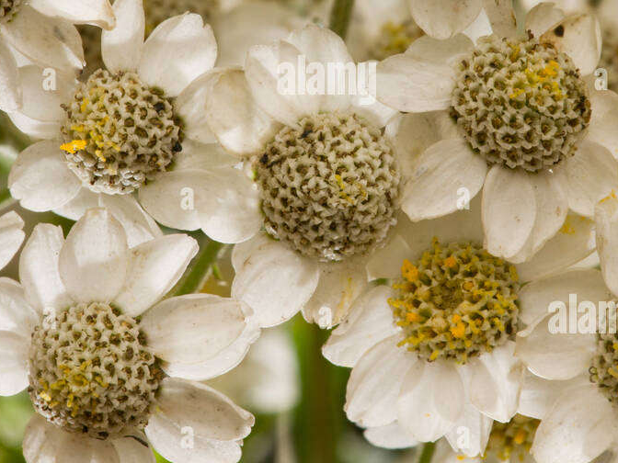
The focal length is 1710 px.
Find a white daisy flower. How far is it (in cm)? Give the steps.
Pixel: (306, 174)
Opposite edges: (299, 30), (315, 322)
Apparent size = sqrt((315 - 299)^2 + (322 - 30)^2) = 292 px
True size ≈ 1.6 cm
Distance from the camera = focal length * true size / apparent size = 1710 * 1.6 / 292 = 9.4 cm
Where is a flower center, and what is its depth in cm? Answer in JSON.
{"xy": [327, 186], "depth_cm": 9.0}
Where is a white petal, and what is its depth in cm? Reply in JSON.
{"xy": [193, 327], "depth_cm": 9.1}
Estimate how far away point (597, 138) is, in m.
0.092
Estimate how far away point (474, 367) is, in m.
0.094
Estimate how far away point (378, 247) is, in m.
0.094
